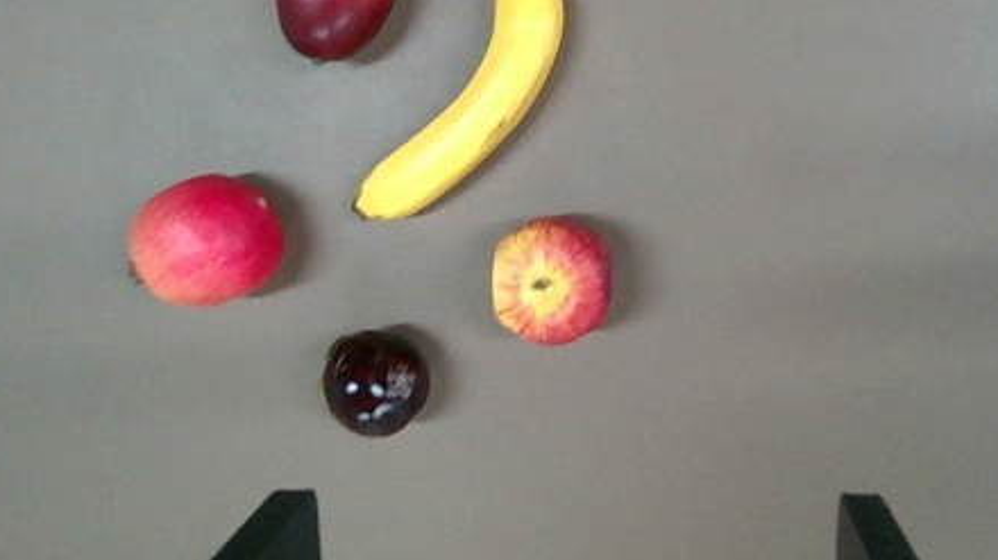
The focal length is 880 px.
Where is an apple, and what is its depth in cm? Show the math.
Location: (552, 280)
Edge pixels: (551, 218), (551, 343)
Apparent size = 343 - 218 = 125 px
Real size ≈ 6.7 cm
Depth = focal length · real size / apparent size = 880 · 6.7 / 125 = 47.2 cm
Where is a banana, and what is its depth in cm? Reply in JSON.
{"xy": [479, 85], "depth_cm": 48.8}
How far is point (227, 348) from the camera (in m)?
0.550
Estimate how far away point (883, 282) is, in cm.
52.1
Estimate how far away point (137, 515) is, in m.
0.564
